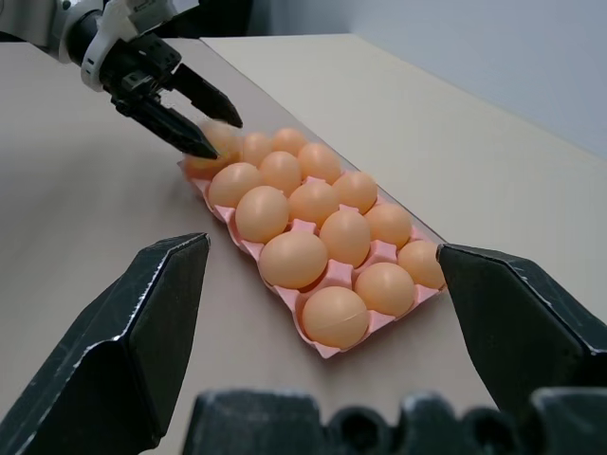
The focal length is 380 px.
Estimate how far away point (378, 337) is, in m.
0.261
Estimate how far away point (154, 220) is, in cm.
32.2
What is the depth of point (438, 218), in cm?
37.6
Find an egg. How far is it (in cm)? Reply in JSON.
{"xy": [334, 315], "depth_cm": 22.3}
